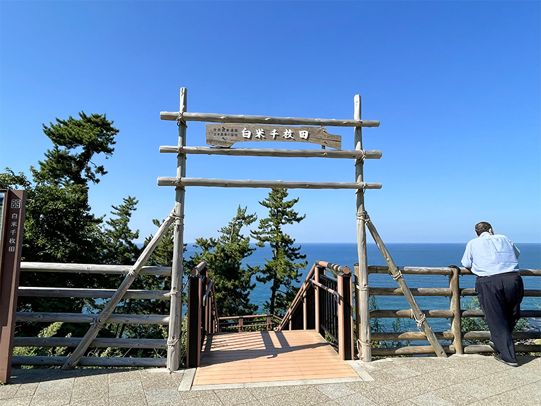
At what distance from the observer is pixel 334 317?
4766mm

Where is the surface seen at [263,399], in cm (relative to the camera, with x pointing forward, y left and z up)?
(304, 7, -196)

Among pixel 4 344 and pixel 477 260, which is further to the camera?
pixel 477 260

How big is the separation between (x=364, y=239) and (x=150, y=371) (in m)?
3.23

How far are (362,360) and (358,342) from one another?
0.27 m

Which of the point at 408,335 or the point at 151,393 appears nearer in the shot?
the point at 151,393

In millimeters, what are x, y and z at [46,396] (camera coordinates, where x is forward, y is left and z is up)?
(3029, 2226, -1930)

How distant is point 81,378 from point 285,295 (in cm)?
2087

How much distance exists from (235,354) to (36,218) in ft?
42.4

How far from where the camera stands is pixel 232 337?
5391mm

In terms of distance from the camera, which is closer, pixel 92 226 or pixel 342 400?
pixel 342 400

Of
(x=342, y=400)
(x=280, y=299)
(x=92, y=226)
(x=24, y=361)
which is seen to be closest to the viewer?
(x=342, y=400)

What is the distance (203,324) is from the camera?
538cm

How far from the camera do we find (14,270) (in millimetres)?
3355

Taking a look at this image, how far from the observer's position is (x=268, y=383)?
11.2 ft

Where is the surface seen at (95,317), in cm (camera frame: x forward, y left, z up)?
(386, 223, -145)

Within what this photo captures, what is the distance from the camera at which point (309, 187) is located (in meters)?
4.21

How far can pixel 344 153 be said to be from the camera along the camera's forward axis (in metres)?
4.30

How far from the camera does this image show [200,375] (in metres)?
3.63

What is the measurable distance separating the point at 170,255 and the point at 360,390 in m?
21.7

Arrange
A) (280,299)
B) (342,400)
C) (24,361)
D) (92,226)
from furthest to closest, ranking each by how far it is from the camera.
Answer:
(280,299) → (92,226) → (24,361) → (342,400)

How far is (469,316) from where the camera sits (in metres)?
4.37

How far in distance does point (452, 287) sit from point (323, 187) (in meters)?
2.34
